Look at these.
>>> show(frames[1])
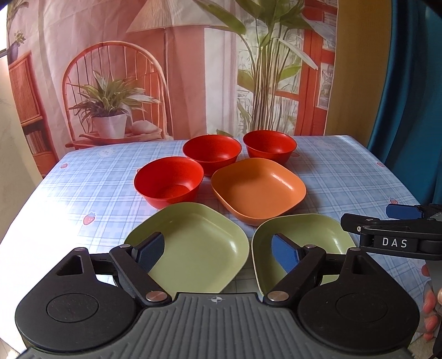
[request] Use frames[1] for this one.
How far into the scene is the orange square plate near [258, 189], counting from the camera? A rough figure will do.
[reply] 36cm
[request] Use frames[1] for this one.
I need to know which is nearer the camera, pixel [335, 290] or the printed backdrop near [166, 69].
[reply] pixel [335, 290]
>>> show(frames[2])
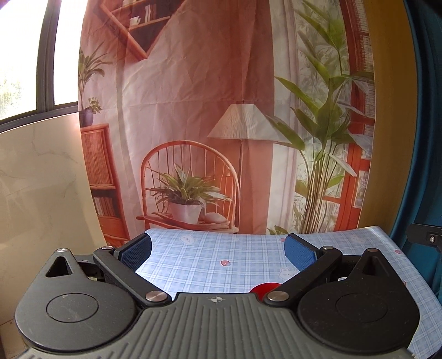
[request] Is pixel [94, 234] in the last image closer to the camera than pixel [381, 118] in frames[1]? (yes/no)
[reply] no
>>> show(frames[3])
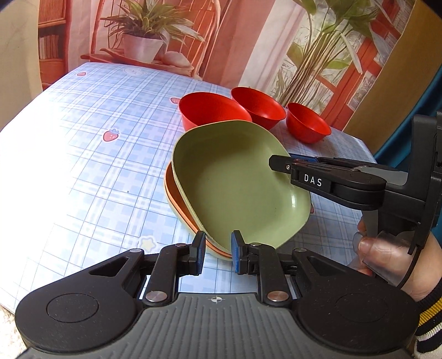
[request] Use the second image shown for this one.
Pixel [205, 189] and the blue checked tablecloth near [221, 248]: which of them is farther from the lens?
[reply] pixel [205, 189]
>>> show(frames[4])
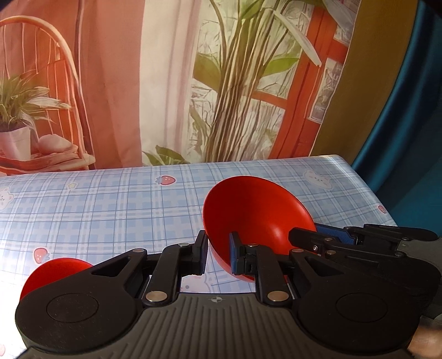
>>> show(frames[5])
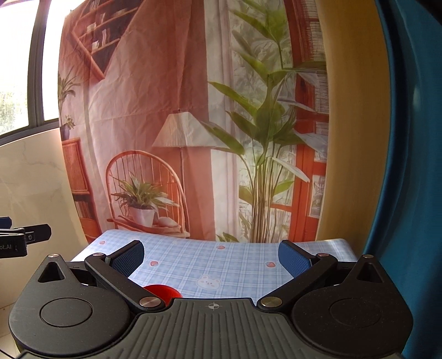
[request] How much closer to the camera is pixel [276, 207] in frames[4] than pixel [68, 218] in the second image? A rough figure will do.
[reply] 67cm
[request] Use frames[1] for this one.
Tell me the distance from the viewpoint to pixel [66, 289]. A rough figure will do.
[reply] 5cm
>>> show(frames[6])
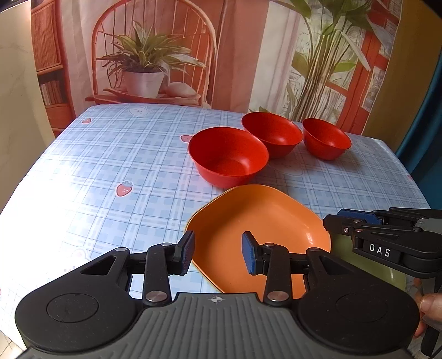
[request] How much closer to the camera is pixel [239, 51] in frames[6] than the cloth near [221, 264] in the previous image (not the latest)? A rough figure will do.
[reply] 16cm
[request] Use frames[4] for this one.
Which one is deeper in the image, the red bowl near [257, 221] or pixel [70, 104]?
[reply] pixel [70, 104]
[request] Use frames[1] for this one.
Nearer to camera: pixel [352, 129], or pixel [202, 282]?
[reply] pixel [202, 282]
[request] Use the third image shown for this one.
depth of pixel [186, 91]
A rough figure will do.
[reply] 40cm
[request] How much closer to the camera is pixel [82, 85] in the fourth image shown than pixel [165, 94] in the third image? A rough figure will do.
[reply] 11cm
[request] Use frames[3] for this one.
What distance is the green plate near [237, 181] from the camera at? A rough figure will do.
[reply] 21cm
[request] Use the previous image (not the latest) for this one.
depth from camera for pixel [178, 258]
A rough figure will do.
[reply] 65cm
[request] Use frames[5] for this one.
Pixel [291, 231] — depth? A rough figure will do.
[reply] 71cm
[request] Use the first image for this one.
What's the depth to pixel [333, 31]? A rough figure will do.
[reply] 39cm
